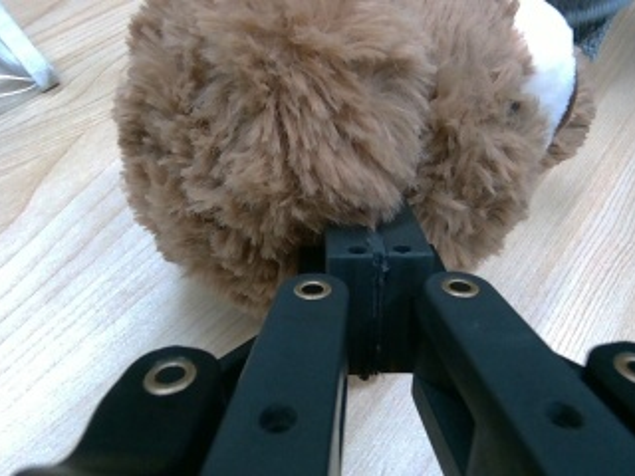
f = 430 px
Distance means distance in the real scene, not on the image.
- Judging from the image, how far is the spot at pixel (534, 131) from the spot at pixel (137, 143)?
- The spot at pixel (534, 131) and the spot at pixel (137, 143) sit about 10.4 cm from each other.
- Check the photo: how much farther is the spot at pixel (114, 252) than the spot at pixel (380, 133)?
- Along the optical axis, the spot at pixel (114, 252) is offset behind the spot at pixel (380, 133) by 8.3 cm.
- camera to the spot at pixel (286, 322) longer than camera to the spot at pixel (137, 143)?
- Nope
